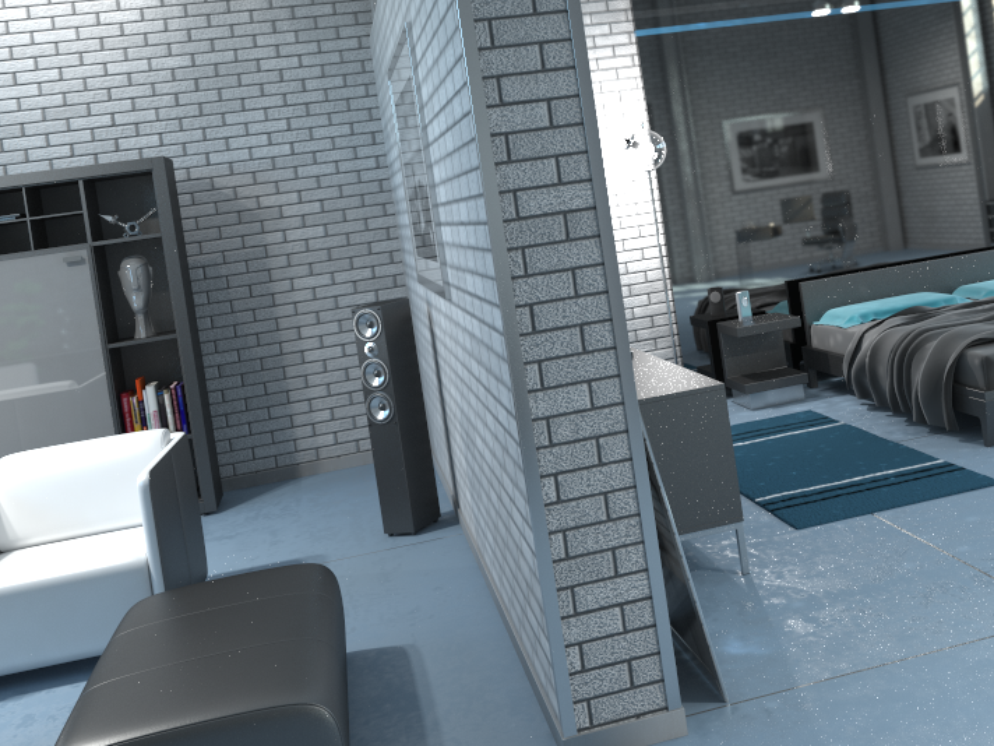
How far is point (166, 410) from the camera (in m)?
6.63
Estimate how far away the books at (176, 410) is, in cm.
665.5
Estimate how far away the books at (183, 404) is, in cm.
666.4
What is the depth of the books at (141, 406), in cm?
661.3
